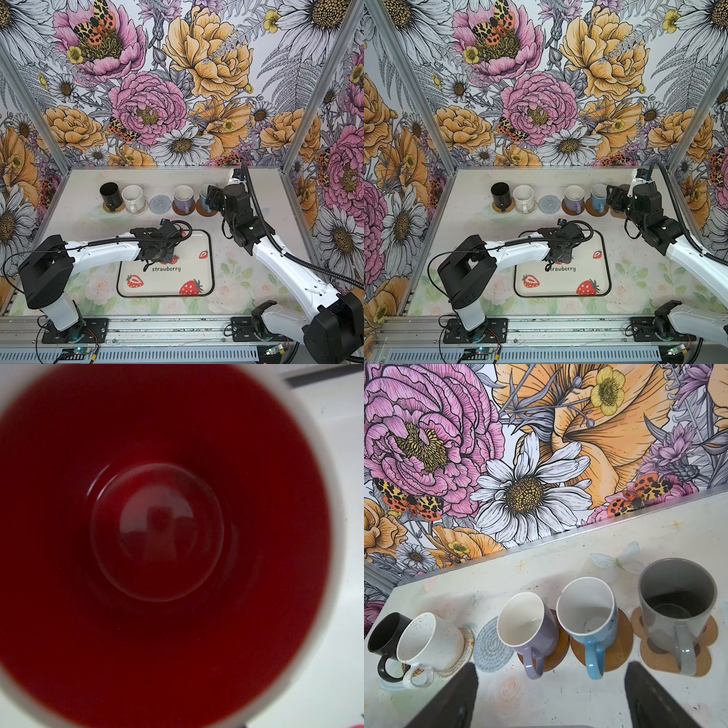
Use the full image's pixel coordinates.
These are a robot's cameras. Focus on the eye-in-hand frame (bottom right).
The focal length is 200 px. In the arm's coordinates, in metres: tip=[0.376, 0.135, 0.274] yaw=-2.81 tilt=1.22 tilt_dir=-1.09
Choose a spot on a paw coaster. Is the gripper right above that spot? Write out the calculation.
Paw coaster: at (703, 663)
Where the gripper would land: (623, 723)
Offset right in the picture ~ 0.123 m
Offset up in the picture ~ 0.056 m
Picture right, in the arm's axes = (cos(yaw), sin(yaw)) = (cos(-2.81), sin(-2.81)) = (-0.946, -0.326)
Picture up, in the arm's axes = (-sin(yaw), cos(yaw)) = (0.326, -0.946)
Move = offset right * picture right + offset up * picture up = 0.123 * (-0.946, -0.326) + 0.056 * (0.326, -0.946) = (-0.098, -0.093) m
Target = tip + move = (0.376, 0.135) + (-0.098, -0.093) = (0.278, 0.042) m
Length of the move = sqrt((-0.098)**2 + (-0.093)**2) = 0.135 m
Lined up (within 0.02 m)? 0.135 >= 0.02, so no
